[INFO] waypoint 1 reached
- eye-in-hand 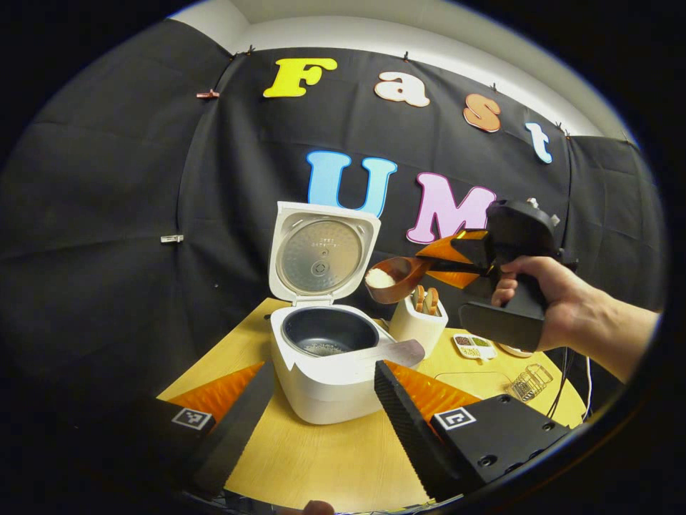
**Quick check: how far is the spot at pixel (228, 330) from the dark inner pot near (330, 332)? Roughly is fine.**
62 centimeters.

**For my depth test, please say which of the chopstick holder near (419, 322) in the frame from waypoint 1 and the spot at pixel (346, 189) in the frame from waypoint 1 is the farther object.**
The spot at pixel (346, 189) in the frame from waypoint 1.

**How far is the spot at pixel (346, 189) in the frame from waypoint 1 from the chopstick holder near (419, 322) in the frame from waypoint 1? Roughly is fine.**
56 centimeters.

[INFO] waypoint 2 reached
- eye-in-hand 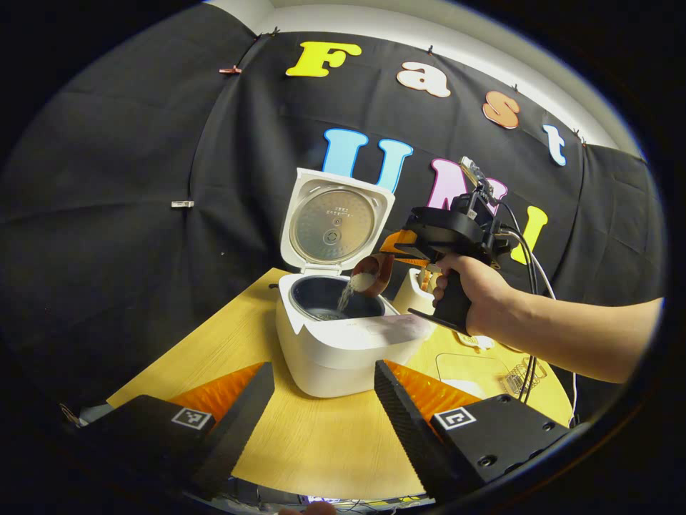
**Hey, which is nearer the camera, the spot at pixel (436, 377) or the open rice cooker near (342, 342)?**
The open rice cooker near (342, 342).

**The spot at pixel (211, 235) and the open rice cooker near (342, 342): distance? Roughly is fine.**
80 centimeters.

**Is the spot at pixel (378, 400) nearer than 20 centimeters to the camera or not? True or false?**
False.

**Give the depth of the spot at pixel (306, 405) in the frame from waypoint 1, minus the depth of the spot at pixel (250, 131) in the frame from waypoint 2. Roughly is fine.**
-44 centimeters.

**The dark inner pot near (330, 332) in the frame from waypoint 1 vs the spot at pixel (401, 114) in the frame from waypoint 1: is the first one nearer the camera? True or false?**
True.

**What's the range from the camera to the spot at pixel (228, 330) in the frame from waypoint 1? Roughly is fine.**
89 centimeters.

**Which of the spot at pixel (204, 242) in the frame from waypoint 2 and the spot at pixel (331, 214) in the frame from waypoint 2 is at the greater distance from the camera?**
The spot at pixel (204, 242) in the frame from waypoint 2.

